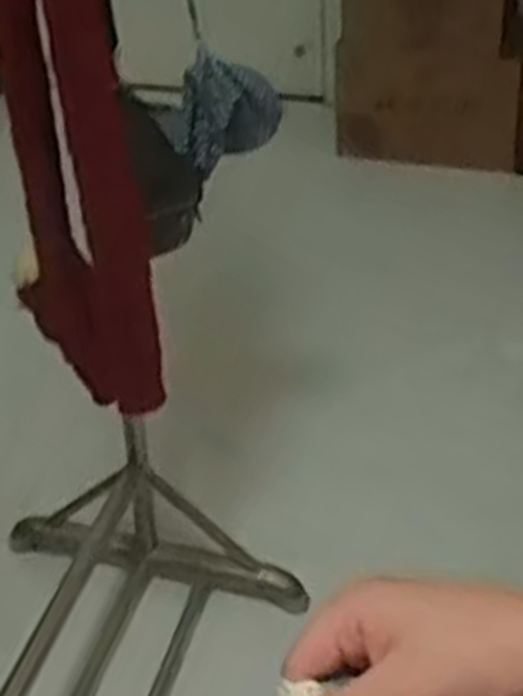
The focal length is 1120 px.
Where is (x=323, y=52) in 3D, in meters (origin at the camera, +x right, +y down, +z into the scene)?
(0.133, -0.632, 2.347)

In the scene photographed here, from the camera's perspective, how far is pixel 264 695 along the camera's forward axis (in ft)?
5.343

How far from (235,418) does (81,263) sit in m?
0.871

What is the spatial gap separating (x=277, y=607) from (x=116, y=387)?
53.5cm

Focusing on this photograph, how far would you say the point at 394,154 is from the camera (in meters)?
2.238

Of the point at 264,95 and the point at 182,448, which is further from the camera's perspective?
the point at 182,448

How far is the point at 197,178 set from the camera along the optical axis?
1148 mm

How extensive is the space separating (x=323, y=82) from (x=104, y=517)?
1.185 m

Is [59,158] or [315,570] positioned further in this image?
[315,570]

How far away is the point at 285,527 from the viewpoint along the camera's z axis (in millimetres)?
2032

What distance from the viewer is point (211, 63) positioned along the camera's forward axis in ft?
3.610

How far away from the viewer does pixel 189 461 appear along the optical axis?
1.962 m

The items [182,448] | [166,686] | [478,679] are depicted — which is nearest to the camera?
[478,679]

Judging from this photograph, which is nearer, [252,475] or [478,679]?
[478,679]

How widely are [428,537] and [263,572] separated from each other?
1.953 ft

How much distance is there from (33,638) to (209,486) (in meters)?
0.445

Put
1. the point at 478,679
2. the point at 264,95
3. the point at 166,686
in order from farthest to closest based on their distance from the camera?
the point at 166,686 > the point at 264,95 > the point at 478,679

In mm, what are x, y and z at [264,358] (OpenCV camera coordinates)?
(6, 17, 1962)

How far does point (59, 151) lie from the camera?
107.5 cm

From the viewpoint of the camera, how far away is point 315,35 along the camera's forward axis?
92.55 inches

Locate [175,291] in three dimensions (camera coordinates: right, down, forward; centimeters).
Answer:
(-15.0, -10.0, 193.4)

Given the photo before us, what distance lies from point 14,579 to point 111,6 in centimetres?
97.8

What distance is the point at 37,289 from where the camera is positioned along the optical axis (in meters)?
1.165
